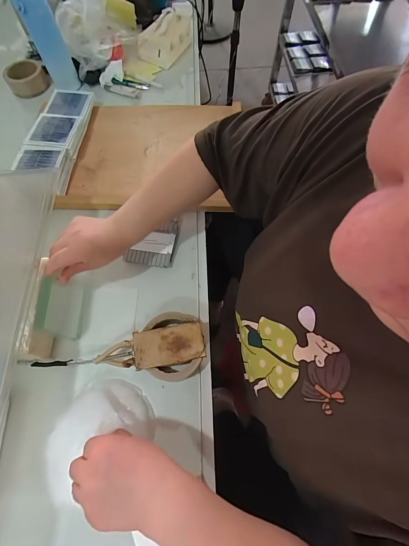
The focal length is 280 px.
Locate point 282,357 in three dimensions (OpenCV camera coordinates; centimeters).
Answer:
(8.3, 8.9, 31.7)

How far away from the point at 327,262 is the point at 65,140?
0.575 metres

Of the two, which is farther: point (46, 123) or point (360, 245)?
point (46, 123)

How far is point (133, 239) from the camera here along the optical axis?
1.334ft

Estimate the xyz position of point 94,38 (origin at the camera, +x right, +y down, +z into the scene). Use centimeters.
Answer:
(-28.4, -60.7, 67.3)

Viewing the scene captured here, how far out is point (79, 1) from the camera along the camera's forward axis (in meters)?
0.636

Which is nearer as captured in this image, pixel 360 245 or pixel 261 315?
pixel 360 245

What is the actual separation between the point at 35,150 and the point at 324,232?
588mm

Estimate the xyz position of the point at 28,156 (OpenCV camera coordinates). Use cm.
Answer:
(-36.4, -24.2, 55.3)

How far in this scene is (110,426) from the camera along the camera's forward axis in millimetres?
387

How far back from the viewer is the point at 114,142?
0.616 m

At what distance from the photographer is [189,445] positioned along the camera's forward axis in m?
0.411

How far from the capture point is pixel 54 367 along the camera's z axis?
0.437 metres

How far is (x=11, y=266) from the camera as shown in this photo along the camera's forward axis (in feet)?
1.439

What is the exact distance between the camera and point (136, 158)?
60.4 cm

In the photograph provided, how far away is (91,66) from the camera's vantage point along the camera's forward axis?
69.5cm

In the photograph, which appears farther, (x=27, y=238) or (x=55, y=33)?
(x=55, y=33)

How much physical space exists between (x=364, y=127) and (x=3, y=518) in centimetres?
59.9

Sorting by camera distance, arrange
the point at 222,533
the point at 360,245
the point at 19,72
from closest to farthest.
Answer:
the point at 360,245, the point at 222,533, the point at 19,72

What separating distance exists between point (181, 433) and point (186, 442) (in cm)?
1.1

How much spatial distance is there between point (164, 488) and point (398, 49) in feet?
5.728

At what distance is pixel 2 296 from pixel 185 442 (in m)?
0.341

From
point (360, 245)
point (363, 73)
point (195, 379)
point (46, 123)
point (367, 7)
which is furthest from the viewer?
point (367, 7)
